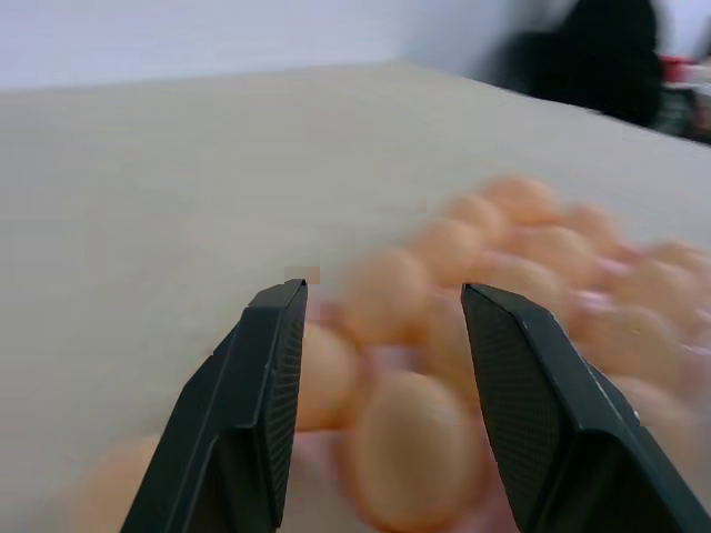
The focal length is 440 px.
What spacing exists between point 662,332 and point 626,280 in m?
0.047

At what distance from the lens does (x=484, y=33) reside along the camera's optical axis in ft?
2.857

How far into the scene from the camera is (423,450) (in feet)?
0.371

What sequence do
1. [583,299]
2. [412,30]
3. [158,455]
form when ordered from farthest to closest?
[412,30]
[583,299]
[158,455]

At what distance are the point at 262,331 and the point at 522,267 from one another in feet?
0.515

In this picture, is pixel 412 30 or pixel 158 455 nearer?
pixel 158 455

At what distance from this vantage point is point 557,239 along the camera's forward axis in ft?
0.719

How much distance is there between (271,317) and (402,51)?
84.2 centimetres

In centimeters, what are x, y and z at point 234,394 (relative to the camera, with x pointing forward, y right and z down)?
(6.3, -1.7, 1.8)

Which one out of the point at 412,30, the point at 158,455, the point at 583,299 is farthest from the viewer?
the point at 412,30

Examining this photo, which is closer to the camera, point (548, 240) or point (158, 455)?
point (158, 455)

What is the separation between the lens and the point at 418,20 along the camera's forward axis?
792 mm

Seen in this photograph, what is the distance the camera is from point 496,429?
0.267ft

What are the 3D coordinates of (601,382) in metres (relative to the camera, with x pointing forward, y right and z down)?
(0.064, 0.037, 0.017)

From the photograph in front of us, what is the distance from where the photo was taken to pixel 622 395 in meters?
0.064

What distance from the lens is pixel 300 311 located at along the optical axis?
3.73 inches

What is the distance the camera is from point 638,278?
0.201 metres

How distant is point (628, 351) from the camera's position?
164 mm

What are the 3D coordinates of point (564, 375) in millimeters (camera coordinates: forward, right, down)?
(64, 31, 16)

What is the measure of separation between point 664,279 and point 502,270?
73mm

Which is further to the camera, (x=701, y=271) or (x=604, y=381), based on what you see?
(x=701, y=271)

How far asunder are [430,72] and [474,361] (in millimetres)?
833
